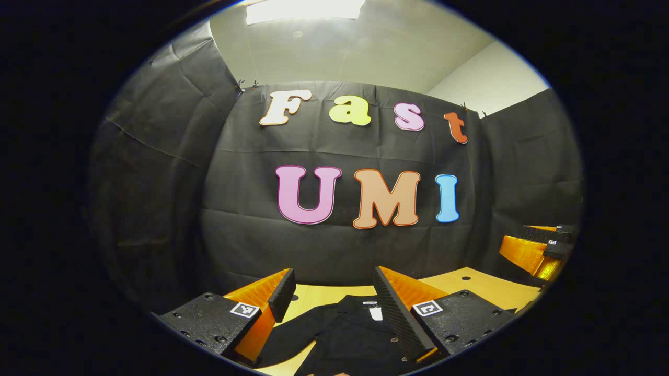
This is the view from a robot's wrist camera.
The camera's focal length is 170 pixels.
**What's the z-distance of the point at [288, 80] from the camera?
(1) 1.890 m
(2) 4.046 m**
1

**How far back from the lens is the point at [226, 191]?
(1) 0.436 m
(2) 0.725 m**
2

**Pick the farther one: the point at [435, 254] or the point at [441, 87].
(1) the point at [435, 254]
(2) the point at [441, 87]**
2

